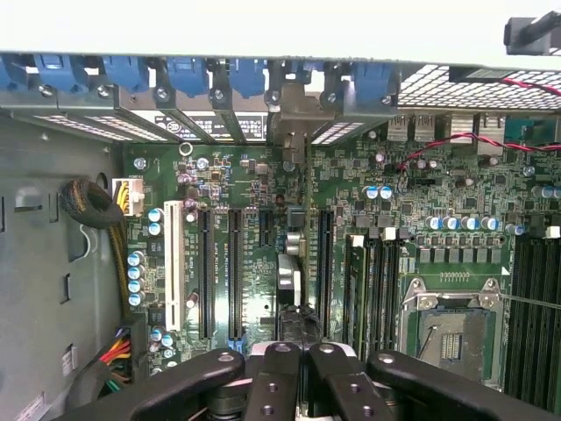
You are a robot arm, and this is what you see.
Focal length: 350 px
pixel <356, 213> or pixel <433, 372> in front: Pixel <433, 372>.
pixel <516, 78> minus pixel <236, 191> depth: -10.8 centimeters.
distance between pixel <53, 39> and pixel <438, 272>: 24.9 centimeters.
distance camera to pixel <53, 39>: 8.0 centimeters.
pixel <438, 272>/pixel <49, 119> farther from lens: Pixel <438, 272>.
